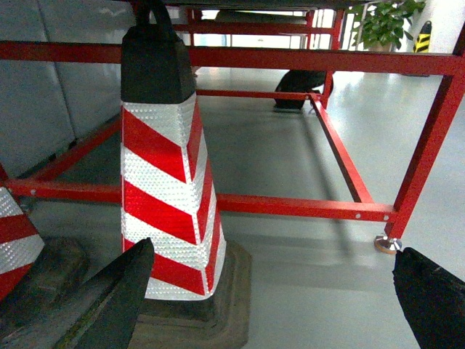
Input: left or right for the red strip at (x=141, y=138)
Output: left
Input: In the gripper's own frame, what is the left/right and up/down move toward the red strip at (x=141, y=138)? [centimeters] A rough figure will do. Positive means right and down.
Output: [-18, 11]
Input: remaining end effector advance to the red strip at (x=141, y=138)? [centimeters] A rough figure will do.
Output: 37
